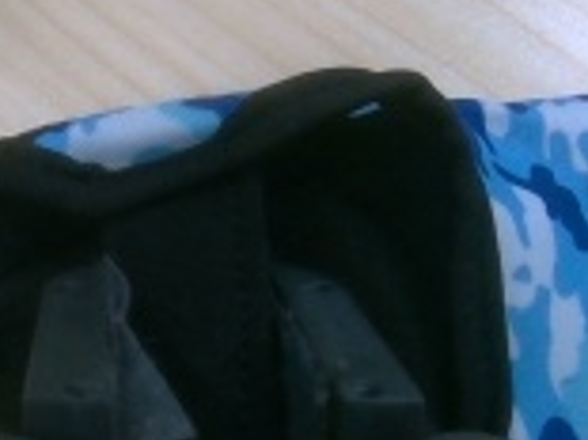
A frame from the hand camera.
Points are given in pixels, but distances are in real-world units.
Straight-line distance, the spot at (358, 403) to the spot at (517, 153): 0.062 meters.
The spot at (404, 130) sits 0.099 meters from the camera.
The depth at the spot at (108, 347) is 0.076 meters.
The estimated depth of the spot at (358, 403) from the camera is 0.073 meters.
From the lens, the spot at (309, 138) is about 0.098 meters away.
The photo places the spot at (39, 138) at a depth of 0.095 meters.
A straight line from the spot at (404, 130) to the spot at (108, 347) would be 0.043 meters long.
